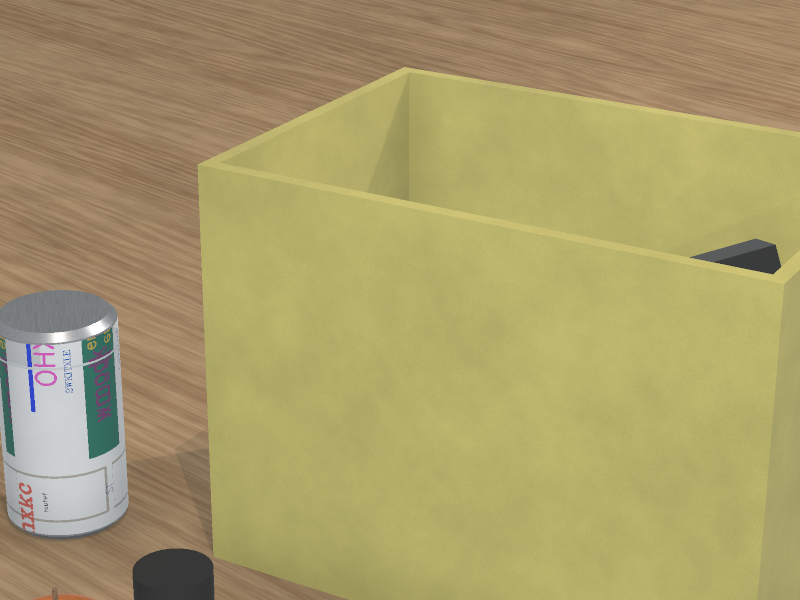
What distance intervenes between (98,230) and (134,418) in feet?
1.083

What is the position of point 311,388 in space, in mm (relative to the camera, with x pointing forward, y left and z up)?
(957, 44, -44)

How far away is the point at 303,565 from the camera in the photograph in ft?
3.281

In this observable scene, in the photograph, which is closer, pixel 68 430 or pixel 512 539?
pixel 512 539

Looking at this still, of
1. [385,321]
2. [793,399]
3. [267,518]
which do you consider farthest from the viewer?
[267,518]

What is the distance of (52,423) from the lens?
3.334ft

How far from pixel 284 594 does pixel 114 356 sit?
0.156 meters

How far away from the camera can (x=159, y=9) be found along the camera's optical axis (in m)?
2.104

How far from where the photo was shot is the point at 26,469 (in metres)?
1.031

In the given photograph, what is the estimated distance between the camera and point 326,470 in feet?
3.182

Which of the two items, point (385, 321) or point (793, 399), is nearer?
point (793, 399)

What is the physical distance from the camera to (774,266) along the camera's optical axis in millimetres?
946

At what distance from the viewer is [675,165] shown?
1029mm

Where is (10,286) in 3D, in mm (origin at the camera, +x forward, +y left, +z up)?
(1378, 277, 10)

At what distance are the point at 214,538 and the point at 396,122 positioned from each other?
10.05 inches

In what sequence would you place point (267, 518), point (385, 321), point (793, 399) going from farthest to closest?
1. point (267, 518)
2. point (385, 321)
3. point (793, 399)

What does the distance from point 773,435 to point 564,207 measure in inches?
10.64

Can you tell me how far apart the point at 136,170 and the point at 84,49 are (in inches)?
15.21

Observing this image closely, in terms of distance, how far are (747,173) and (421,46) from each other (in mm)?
990

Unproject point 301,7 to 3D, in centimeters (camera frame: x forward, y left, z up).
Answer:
(211.3, 10.7, 31.9)

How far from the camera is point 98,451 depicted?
1033mm

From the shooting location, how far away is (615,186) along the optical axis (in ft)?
3.452

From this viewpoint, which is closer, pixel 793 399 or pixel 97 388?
pixel 793 399
